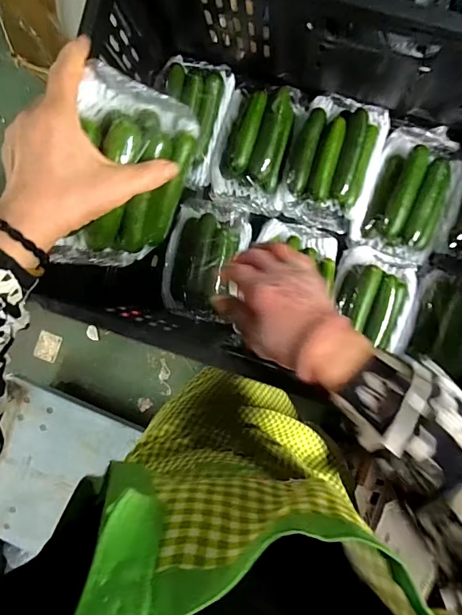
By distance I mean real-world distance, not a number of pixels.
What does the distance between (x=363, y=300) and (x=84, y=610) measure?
1.590 feet

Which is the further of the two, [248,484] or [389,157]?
[389,157]

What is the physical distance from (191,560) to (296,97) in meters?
0.60

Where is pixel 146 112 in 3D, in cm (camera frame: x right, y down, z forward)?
(-7.3, -16.7, 34.8)

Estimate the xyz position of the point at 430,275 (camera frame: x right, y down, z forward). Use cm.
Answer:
(28.3, -4.6, 57.9)

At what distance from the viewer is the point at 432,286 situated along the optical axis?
570 millimetres

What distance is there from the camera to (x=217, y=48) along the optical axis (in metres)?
0.54

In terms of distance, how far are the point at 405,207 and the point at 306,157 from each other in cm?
14.7

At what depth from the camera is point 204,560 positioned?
169 millimetres

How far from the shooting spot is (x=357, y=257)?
0.59 m

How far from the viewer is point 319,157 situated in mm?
549

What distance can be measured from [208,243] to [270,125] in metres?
0.18

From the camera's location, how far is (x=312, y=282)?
14.76 inches

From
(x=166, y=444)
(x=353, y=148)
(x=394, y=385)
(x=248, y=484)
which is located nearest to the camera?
(x=248, y=484)

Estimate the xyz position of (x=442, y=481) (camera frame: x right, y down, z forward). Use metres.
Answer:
(0.146, 0.120, 0.281)

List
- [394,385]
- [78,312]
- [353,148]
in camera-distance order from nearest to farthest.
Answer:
[394,385] < [78,312] < [353,148]

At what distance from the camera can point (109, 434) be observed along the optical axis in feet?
3.92

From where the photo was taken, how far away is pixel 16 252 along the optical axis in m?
0.28

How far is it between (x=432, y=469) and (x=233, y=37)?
52.2 cm

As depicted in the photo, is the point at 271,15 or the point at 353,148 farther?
the point at 353,148

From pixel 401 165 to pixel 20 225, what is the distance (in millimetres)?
476

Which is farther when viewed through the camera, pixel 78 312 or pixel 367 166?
pixel 367 166

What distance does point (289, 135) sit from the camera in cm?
57.6
